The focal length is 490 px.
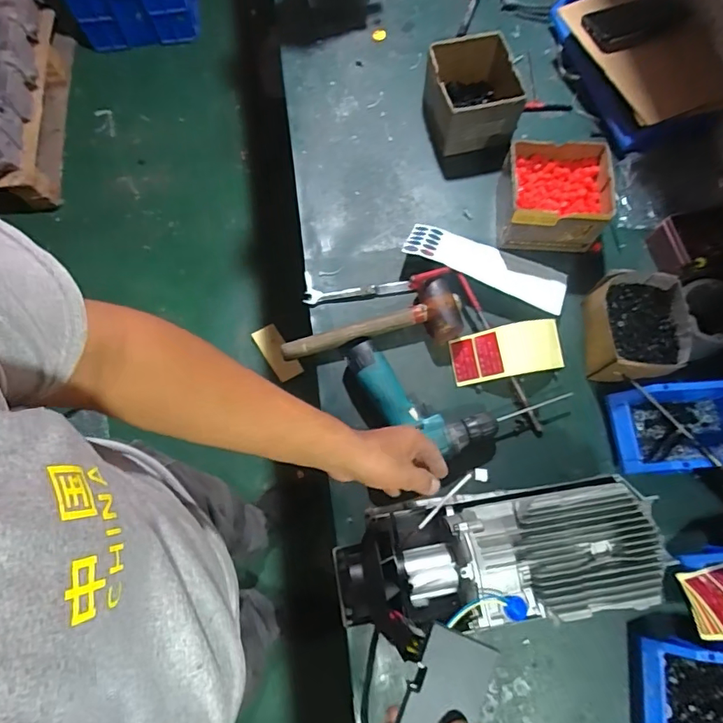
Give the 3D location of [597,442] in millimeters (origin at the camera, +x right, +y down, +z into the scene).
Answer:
(348, 120, 722)

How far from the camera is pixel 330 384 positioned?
29.57 inches

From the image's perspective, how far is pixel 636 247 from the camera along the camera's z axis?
819 mm

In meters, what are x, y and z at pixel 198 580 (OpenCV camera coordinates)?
(-0.109, 0.147, 0.329)

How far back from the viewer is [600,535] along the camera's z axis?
0.518m

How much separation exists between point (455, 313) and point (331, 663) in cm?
99.5

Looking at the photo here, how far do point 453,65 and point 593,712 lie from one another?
1002 millimetres

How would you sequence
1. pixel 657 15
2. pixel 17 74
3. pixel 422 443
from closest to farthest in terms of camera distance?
pixel 422 443, pixel 657 15, pixel 17 74

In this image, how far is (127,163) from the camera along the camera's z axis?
174.4cm

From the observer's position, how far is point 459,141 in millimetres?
843

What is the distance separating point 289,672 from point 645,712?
35.96 inches

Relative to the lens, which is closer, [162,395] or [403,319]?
[162,395]

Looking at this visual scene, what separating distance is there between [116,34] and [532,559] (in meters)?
2.252

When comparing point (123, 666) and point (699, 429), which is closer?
point (123, 666)

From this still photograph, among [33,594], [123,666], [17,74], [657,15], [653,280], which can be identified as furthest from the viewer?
[17,74]

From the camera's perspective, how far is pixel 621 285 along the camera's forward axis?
2.376 ft

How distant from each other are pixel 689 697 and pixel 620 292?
0.533 meters

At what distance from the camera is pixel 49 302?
27.4 cm

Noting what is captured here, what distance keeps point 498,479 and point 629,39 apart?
2.526 feet

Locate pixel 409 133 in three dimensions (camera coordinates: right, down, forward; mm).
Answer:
(88, -419, 899)

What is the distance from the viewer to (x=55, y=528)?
20.4cm

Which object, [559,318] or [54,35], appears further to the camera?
[54,35]

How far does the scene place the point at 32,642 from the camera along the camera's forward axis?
0.183 m
